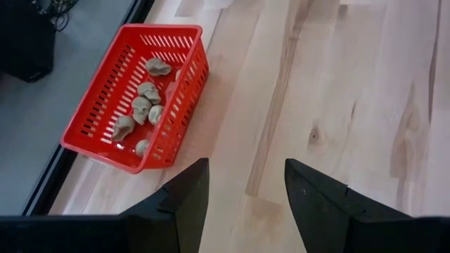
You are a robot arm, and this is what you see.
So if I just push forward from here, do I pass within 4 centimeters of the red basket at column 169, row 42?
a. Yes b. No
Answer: b
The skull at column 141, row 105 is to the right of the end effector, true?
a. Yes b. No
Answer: b
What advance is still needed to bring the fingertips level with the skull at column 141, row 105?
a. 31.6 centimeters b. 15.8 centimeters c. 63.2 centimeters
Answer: b
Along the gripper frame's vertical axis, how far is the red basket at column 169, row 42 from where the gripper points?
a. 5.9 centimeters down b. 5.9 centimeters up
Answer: b
